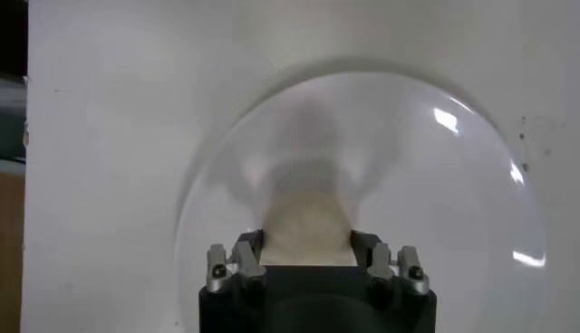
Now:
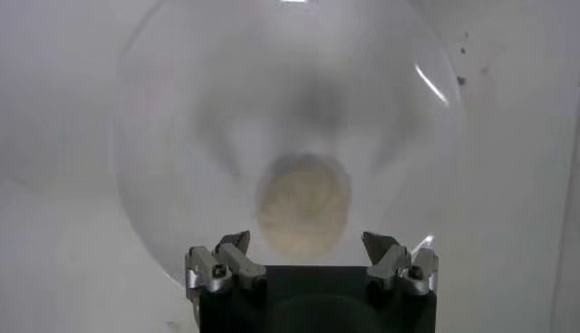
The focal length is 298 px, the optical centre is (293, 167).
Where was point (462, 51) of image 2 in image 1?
[521, 136]
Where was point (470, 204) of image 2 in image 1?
[553, 300]
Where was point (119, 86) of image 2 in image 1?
[183, 226]
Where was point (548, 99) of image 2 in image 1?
out of view
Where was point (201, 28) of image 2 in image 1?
[259, 156]
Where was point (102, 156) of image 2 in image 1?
[166, 289]
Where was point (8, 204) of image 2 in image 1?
out of view
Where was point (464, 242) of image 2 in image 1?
out of view
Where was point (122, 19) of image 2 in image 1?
[179, 151]
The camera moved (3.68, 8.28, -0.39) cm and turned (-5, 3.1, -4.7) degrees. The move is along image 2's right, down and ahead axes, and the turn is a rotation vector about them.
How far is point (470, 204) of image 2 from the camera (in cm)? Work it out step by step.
Same point in image 1: (553, 300)
Lens distortion: small
With the camera's turn undone = (553, 300) rotated by (5, -3.1, 4.7) degrees = (508, 283)
Parallax in y = 283 - 204 = 79 px
Pixels from centre = 283 - 167 = 116 px
Depth = (focal length * move down - pixels from centre * move ahead) / parallax = (298 * 8.28 - 116 * (-0.39)) / 79 = (2467.44 - (-45.24)) / 79 = 2512.68 / 79 = 31.8 cm
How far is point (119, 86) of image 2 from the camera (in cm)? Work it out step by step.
Same point in image 1: (183, 226)
Lens distortion: small
With the camera's turn undone = (183, 226) rotated by (5, -3.1, 4.7) degrees = (162, 190)
Parallax in y = 190 - 86 = 104 px
Pixels from centre = 190 - 167 = 23 px
Depth = (focal length * move down - pixels from centre * move ahead) / parallax = (298 * 8.28 - 23 * (-0.39)) / 104 = (2467.44 - (-8.97)) / 104 = 2476.41 / 104 = 23.8 cm
